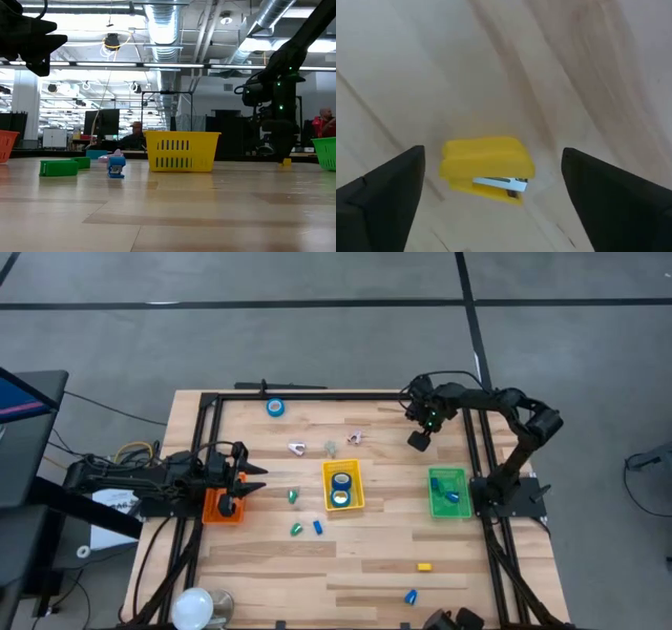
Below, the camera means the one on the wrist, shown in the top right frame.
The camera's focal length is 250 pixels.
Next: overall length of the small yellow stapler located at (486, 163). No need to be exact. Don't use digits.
four centimetres
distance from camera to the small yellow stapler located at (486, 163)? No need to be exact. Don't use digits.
ten centimetres
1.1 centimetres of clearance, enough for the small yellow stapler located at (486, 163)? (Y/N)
N
